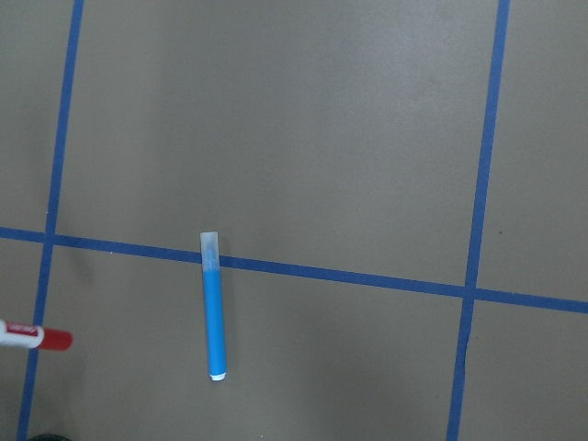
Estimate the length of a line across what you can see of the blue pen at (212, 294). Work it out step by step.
Actual size ≈ 13.1 cm
Edges: (208, 233), (218, 379)
Apparent size = √((218 - 208)² + (379 - 233)²) = 146 px
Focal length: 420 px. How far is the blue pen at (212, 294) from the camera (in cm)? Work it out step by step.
Distance from the camera = focal length · actual size / apparent size = 420 · 13.1 / 146 = 37.7 cm
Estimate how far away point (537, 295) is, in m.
0.37
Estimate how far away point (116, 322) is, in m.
0.40
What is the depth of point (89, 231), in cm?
40.2
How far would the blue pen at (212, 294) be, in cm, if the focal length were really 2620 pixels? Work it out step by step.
Distance from the camera = focal length · actual size / apparent size = 2620 · 13.1 / 146 = 235.1 cm
